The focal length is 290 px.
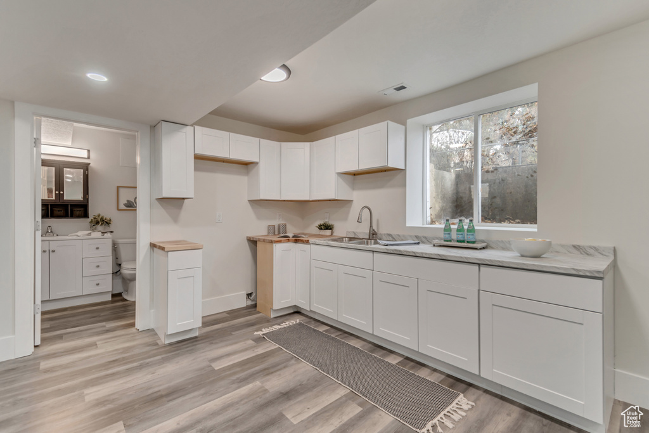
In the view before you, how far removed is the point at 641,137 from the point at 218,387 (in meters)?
3.27

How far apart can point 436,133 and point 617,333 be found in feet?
7.39

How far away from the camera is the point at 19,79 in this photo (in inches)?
80.3

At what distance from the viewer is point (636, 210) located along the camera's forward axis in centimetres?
190

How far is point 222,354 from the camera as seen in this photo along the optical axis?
2.53 m

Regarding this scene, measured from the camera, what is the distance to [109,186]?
4496mm

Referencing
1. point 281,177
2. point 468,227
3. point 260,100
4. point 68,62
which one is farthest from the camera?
point 281,177

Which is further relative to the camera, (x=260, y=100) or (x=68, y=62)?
(x=260, y=100)

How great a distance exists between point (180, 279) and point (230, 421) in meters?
1.46

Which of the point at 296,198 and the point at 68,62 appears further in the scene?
the point at 296,198

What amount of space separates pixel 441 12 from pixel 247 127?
278cm

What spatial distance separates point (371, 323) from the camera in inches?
106

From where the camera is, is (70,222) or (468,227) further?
(70,222)

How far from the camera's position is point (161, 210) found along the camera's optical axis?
3.25 meters

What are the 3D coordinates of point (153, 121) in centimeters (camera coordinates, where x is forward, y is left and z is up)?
(299, 175, 97)

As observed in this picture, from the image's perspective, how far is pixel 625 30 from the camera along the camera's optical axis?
76.9 inches

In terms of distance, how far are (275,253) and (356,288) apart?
1086mm

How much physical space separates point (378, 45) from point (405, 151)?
1.31 meters

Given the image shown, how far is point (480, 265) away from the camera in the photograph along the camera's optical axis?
1972 millimetres

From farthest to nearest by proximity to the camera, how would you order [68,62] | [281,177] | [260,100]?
1. [281,177]
2. [260,100]
3. [68,62]

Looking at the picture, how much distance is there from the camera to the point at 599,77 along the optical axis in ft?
6.72

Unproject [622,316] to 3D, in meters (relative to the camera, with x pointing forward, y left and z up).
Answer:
(1.96, -1.99, -0.67)

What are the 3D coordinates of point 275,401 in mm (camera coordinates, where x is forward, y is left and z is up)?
(1896, 318, -1197)
